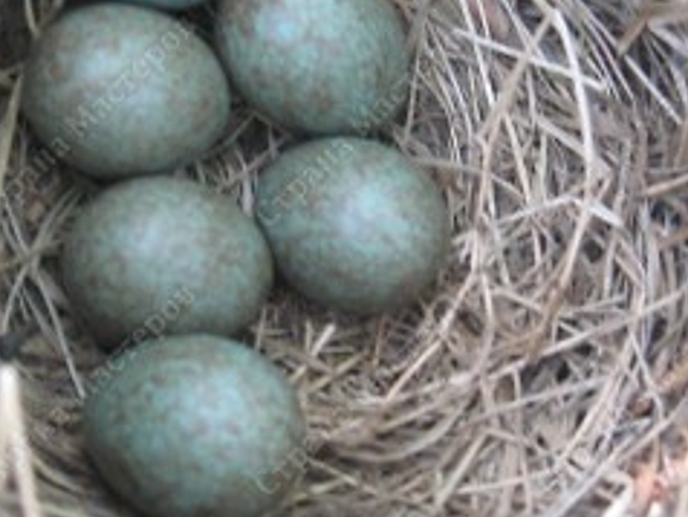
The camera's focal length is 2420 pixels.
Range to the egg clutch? The egg clutch sits 32.8 centimeters from the camera.
